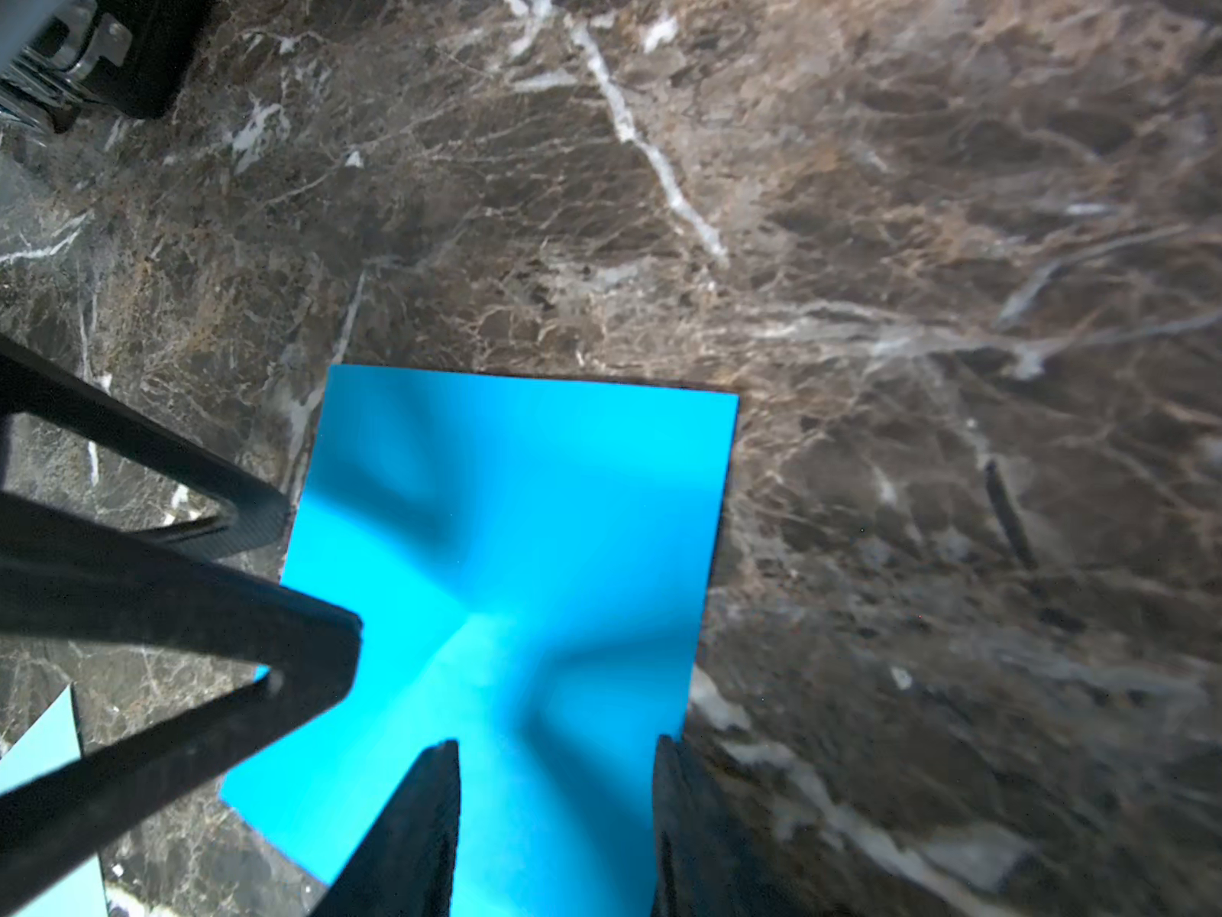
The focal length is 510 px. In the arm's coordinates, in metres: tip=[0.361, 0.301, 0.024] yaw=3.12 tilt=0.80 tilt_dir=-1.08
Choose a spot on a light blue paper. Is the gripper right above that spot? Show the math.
Light blue paper: at (45, 750)
Where the gripper would land: (582, 746)
Gap right in the image ~ -0.212 m
Gap up in the image ~ -0.026 m
Image right, in the arm's axes = (cos(yaw), sin(yaw)) = (cos(3.12), sin(3.12)) = (-1.000, 0.022)
Image up, in the arm's axes = (-sin(yaw), cos(yaw)) = (-0.022, -1.000)
Move = gap right * image right + gap up * image up = -0.212 * (-1.000, 0.022) + (-0.026) * (-0.022, -1.000) = (0.213, 0.021) m
Target = tip + move = (0.361, 0.301) + (0.213, 0.021) = (0.574, 0.322) m
Length of the move = sqrt(0.213**2 + 0.021**2) = 0.214 m
Lined up (within 0.02 m)? 0.214 >= 0.02, so no
